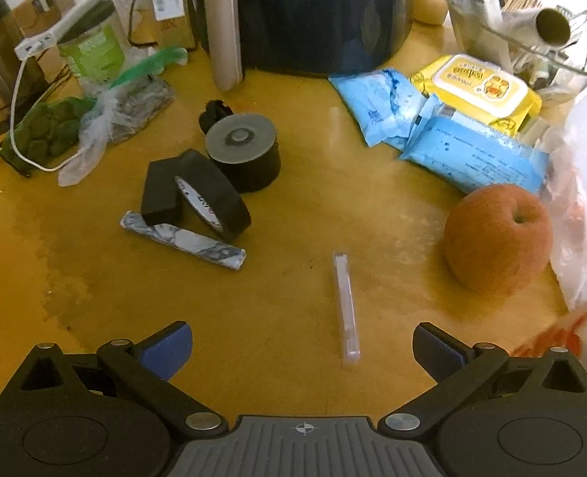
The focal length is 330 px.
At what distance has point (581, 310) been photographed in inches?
3.89

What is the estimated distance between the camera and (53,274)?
25.8 centimetres

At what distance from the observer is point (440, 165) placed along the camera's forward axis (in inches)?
9.75

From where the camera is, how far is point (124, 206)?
0.29m

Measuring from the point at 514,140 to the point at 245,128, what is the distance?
22.8 centimetres

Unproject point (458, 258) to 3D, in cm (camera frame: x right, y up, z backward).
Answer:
(10.9, -1.3, -20.7)

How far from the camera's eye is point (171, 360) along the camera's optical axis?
0.11 meters

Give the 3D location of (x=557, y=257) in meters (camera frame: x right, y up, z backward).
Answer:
(0.206, -0.014, -0.208)

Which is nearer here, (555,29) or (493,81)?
(555,29)

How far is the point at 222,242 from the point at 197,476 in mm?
222

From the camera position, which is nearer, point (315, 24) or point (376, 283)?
point (376, 283)

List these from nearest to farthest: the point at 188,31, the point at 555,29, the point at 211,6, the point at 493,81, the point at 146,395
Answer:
the point at 146,395, the point at 555,29, the point at 211,6, the point at 493,81, the point at 188,31

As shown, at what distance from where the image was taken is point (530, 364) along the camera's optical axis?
7.1 cm

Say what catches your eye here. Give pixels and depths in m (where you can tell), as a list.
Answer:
- clear plastic stick (347, 308)
- black tape roll (213, 205): 0.208 m
- black block (164, 191): 0.263 m
- brown round fruit (498, 239): 0.177 m
- marbled grey bar (184, 240): 0.251 m

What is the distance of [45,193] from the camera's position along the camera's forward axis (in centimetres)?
31.2

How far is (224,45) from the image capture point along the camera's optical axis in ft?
0.90

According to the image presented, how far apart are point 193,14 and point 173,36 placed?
0.04 meters

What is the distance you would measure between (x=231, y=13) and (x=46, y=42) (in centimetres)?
24.6
